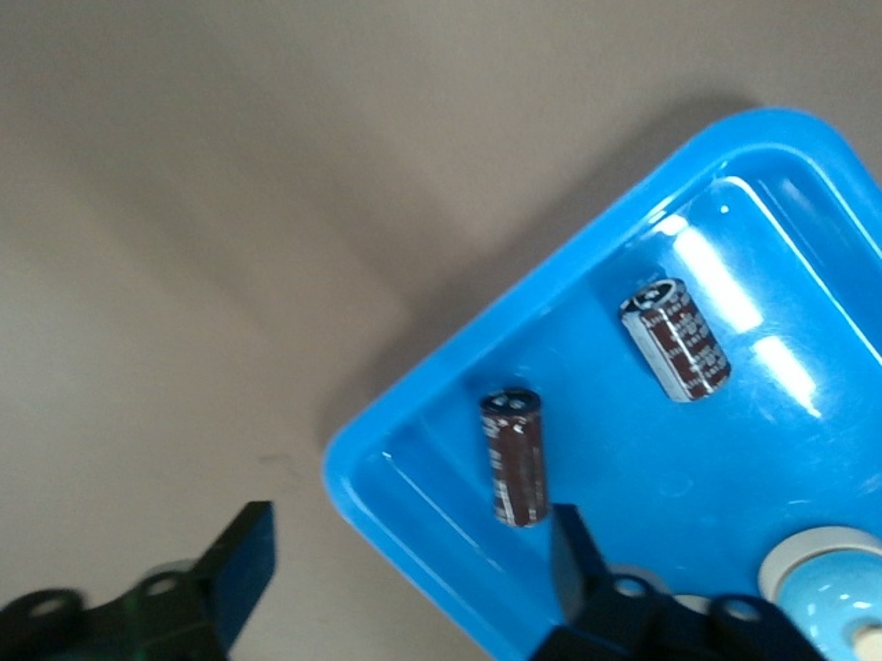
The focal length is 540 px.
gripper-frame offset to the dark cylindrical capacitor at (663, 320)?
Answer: 9.8 cm right; 6.4 cm up; 5.7 cm forward
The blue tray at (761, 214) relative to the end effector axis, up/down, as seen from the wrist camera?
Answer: 10.8 cm up
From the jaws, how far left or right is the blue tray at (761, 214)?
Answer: 14.4 cm right
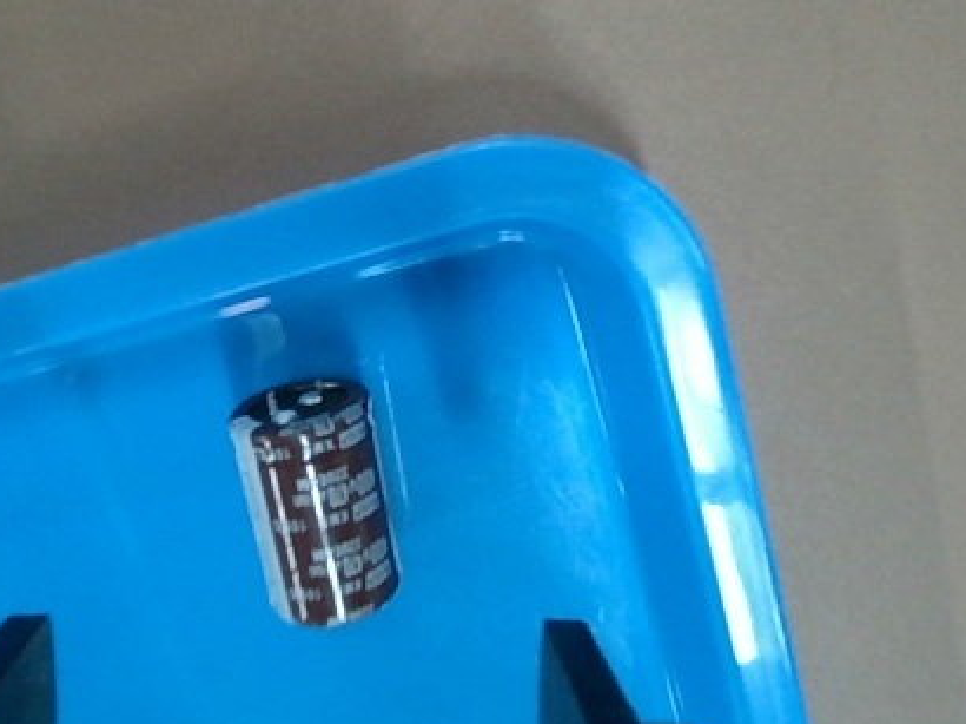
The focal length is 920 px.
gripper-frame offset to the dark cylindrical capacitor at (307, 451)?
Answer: 0.1 cm right; 3.7 cm up; 2.1 cm forward
